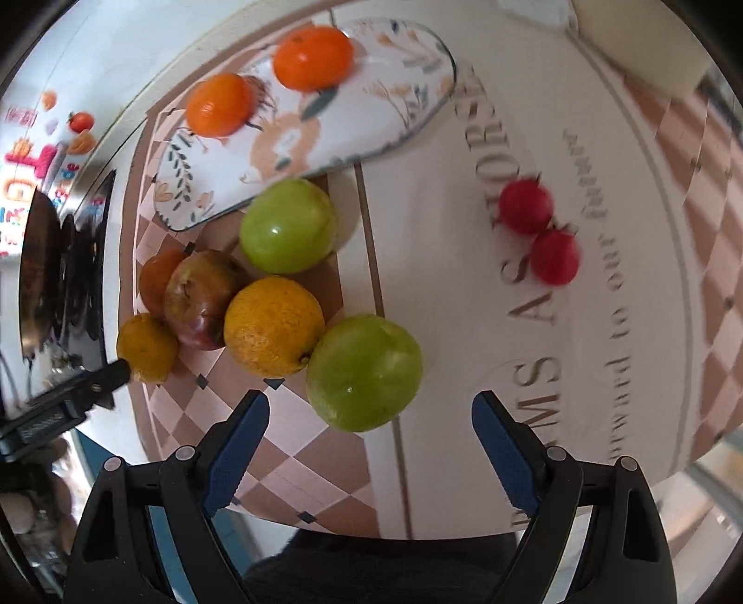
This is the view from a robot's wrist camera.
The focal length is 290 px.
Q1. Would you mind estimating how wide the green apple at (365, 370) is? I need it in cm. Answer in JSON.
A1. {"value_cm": 5.1}

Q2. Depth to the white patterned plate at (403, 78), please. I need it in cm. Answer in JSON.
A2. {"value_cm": 15.2}

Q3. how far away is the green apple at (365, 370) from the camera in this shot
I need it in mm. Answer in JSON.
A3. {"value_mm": 121}

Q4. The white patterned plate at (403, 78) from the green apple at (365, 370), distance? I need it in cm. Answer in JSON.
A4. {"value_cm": 19.6}

